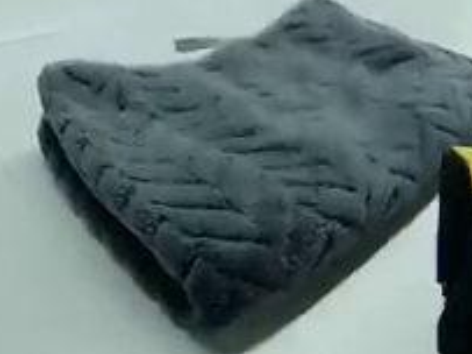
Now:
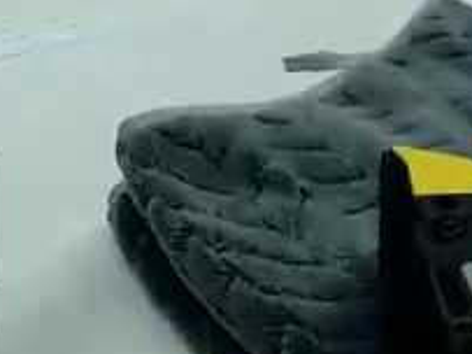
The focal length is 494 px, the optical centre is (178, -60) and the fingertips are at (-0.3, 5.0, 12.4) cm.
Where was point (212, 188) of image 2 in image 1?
[92, 106]
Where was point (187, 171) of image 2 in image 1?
[78, 97]
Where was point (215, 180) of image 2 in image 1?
[95, 103]
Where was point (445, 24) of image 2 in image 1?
[308, 17]
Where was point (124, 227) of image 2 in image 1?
[41, 140]
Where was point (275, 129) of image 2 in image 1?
[146, 79]
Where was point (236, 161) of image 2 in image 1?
[108, 92]
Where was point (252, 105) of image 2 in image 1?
[135, 66]
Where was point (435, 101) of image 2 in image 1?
[277, 70]
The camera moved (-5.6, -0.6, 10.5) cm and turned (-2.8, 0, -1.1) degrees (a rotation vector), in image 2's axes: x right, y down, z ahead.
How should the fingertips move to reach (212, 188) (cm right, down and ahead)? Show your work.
Match in image 1: (92, 106)
Lens distortion: too large to triangulate
Depth ≈ 14.0 cm
Right of the camera ≈ 1.1 cm
Down from the camera ≈ 7.7 cm
Offset = (right, down, depth) - fingertips = (1.1, 7.7, 14.0) - (-0.3, 5.0, 12.4) = (1.4, 2.7, 1.6) cm
Between the fingers? no
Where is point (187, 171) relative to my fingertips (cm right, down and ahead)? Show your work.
Match in image 1: (78, 97)
Lens distortion: too large to triangulate
Depth ≈ 14.4 cm
Right of the camera ≈ 0.3 cm
Down from the camera ≈ 7.3 cm
Offset = (right, down, depth) - fingertips = (0.3, 7.3, 14.4) - (-0.3, 5.0, 12.4) = (0.6, 2.3, 2.0) cm
Between the fingers? no
